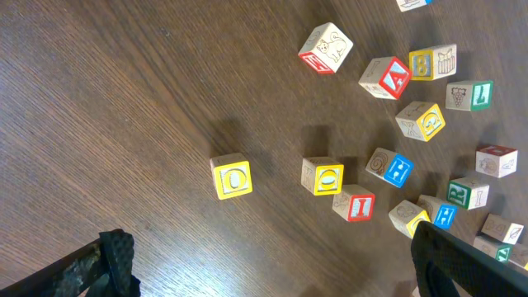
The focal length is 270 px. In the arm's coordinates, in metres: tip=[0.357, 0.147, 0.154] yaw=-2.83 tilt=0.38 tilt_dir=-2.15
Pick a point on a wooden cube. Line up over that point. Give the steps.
Wooden cube: pixel (327, 46)
Spot straight below the gripper: (210, 148)
Error right in the picture ≈ 0.097 m
Error up in the picture ≈ 0.090 m
Picture right, in the arm's axes = (cos(yaw), sin(yaw)) = (cos(-2.83), sin(-2.83)) = (-0.952, -0.307)
Picture up, in the arm's axes = (-sin(yaw), cos(yaw)) = (0.307, -0.952)
Move = error right × picture right + error up × picture up = 0.097 × (-0.952, -0.307) + 0.090 × (0.307, -0.952) = (-0.065, -0.115) m
Goal = tip + move = (0.357, 0.147) + (-0.065, -0.115) = (0.292, 0.032) m
Distance to move = √((-0.065)² + (-0.115)²) = 0.132 m
Lined up before moving (within 0.02 m)? 0.132 ≥ 0.02, so no
